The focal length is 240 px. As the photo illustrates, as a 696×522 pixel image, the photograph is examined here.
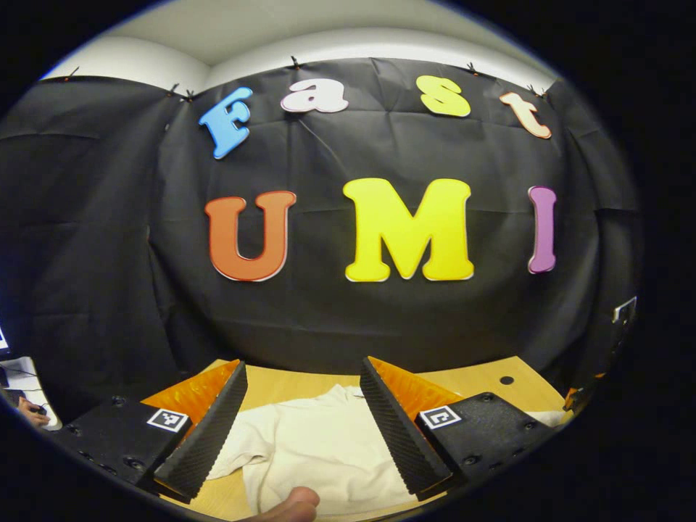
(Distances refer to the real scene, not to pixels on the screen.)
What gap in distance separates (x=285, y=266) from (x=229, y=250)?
0.186 meters

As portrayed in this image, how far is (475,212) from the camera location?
0.533 meters

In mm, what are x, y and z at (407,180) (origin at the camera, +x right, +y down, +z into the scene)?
(158, -228, 542)

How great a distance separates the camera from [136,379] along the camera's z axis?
472mm

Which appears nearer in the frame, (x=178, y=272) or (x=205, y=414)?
(x=205, y=414)

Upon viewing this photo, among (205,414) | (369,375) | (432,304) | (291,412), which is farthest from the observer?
(432,304)

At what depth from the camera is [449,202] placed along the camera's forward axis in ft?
1.740

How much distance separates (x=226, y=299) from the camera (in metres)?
0.619

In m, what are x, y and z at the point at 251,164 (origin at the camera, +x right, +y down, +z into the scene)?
(-0.281, -0.339, 0.603)

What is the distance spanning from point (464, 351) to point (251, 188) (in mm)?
829

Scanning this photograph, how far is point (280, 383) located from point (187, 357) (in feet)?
1.447

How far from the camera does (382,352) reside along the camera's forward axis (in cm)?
58.7

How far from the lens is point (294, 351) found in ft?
1.992

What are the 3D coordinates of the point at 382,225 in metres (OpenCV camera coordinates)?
(0.084, -0.094, 0.544)

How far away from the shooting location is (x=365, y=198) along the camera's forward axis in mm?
548

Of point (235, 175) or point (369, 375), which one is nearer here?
point (369, 375)

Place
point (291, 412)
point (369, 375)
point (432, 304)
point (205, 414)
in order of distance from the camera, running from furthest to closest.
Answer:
point (432, 304), point (291, 412), point (369, 375), point (205, 414)

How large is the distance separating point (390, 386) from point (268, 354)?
63.0 cm

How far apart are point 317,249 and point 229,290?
0.305 m

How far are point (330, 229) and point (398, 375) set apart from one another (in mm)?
486

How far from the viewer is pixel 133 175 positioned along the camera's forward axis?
1.640 feet

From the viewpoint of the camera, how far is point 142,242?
0.568m

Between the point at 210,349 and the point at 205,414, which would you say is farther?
the point at 210,349
